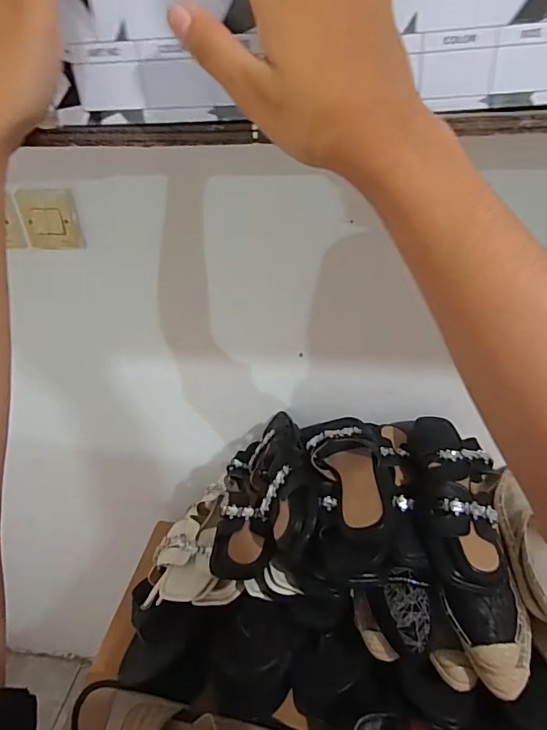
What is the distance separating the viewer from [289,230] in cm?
62.5

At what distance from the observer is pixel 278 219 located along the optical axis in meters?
0.62

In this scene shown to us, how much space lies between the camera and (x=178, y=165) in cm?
60.1

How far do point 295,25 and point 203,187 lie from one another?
1.428ft

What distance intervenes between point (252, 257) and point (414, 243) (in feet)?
1.53

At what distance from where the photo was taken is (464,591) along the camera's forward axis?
1.810 ft

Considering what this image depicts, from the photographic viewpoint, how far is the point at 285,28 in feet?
0.65

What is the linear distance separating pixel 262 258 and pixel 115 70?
403mm

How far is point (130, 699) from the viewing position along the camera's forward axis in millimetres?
648

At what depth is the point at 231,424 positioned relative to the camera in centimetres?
82.0

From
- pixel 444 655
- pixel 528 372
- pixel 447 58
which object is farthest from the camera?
pixel 444 655

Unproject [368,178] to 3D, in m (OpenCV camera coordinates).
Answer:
(0.042, -0.082, 0.209)

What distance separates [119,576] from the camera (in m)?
1.15

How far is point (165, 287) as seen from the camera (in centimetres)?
69.5

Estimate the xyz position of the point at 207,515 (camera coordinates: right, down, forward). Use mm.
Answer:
(-108, 247, 763)

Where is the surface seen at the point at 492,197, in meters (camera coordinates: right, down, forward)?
(0.096, -0.073, 0.205)

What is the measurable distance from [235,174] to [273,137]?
1.294 ft

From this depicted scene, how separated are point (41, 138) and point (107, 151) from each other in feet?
1.12

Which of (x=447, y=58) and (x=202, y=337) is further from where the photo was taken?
(x=202, y=337)

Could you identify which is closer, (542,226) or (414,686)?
(414,686)

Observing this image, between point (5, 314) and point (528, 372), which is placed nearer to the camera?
point (528, 372)

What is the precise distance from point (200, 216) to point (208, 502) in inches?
18.08

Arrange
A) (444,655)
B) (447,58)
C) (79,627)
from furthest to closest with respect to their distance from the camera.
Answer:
(79,627), (444,655), (447,58)
